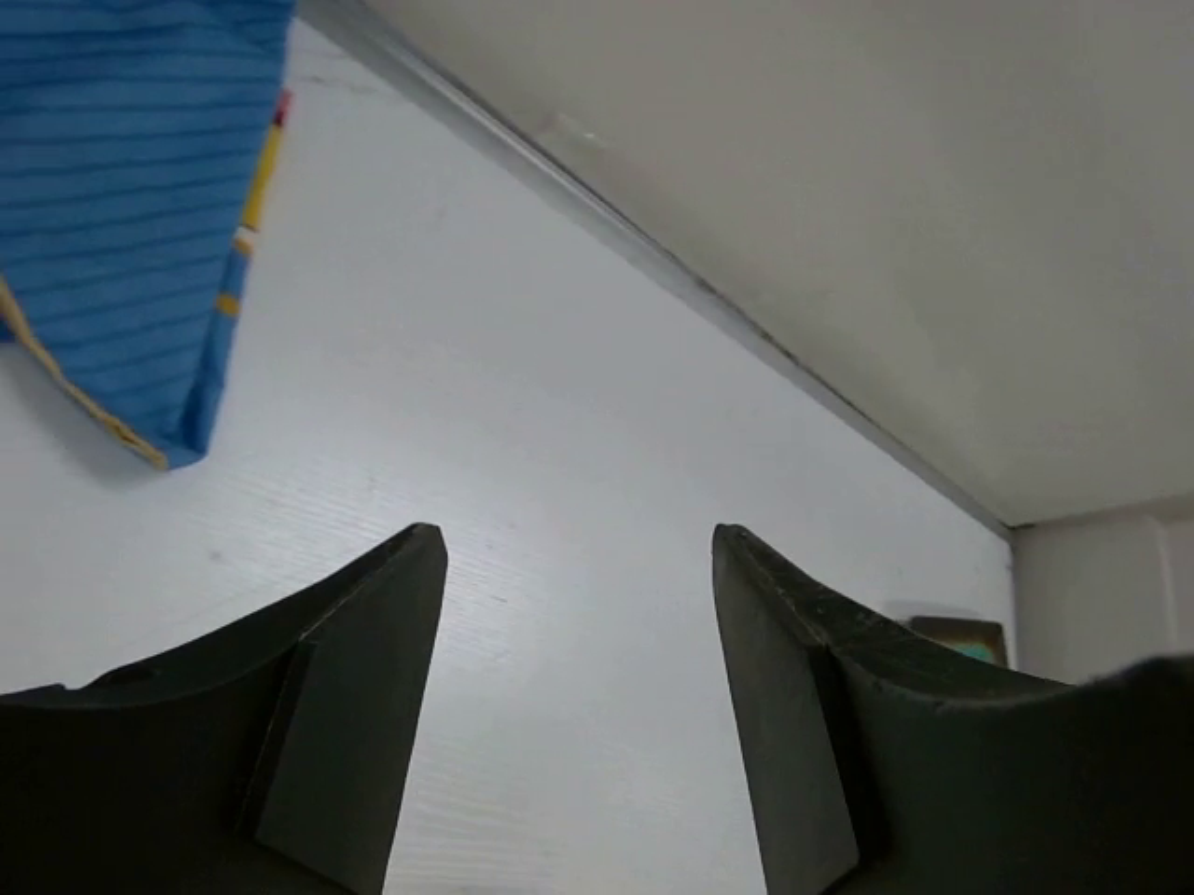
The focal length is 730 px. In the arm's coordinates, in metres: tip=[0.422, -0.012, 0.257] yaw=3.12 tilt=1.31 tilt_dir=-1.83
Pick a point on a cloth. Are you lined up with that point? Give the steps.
Cloth: pixel (138, 103)
Going straight down, the gripper lands at: (240, 629)
Offset right in the image ≈ -0.084 m
Offset up in the image ≈ 0.212 m
Image right, in the arm's axes = (cos(yaw), sin(yaw)) = (cos(3.12), sin(3.12)) = (-1.000, 0.022)
Image up, in the arm's axes = (-sin(yaw), cos(yaw)) = (-0.022, -1.000)
Move = offset right × image right + offset up × image up = -0.084 × (-1.000, 0.022) + 0.212 × (-0.022, -1.000) = (0.079, -0.214) m
Target = tip + move = (0.422, -0.012) + (0.079, -0.214) = (0.501, -0.226) m
Distance to move = √(0.079² + (-0.214)²) = 0.228 m
Lined up (within 0.02 m)? 0.228 ≥ 0.02, so no
